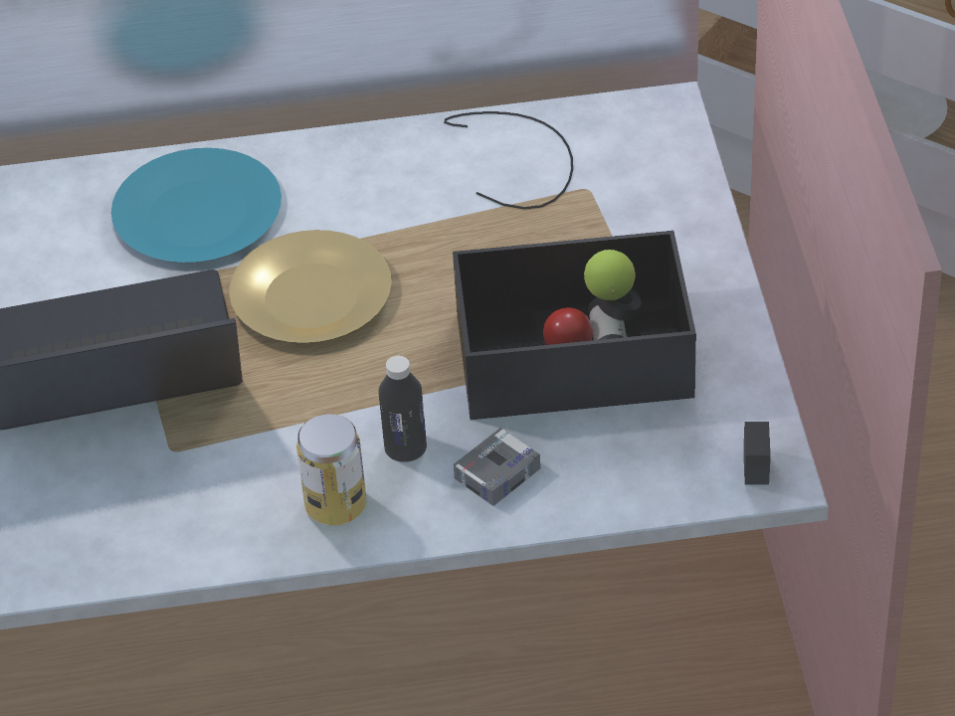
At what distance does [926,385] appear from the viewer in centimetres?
313.4

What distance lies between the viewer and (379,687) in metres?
4.184

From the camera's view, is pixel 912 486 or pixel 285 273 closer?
pixel 912 486

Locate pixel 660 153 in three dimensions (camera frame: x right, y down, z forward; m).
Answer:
(0.267, -0.299, 3.776)

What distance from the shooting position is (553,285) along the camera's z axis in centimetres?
352.6

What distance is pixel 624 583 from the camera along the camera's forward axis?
14.152 feet

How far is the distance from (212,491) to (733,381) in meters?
0.707

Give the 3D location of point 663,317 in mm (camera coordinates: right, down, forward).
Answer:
(254, -55, 3532)

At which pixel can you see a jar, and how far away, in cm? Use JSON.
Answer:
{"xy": [331, 469], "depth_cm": 321.7}

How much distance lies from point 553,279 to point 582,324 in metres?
0.101

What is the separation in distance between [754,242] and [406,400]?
0.996 m

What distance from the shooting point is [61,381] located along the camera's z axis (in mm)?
3335

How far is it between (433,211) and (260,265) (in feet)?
0.881

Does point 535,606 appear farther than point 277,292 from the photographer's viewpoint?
Yes

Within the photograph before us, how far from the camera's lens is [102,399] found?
3.423 m

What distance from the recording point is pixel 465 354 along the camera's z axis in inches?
131.87

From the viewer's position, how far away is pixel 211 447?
3.405m

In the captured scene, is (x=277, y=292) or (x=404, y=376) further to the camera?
(x=277, y=292)
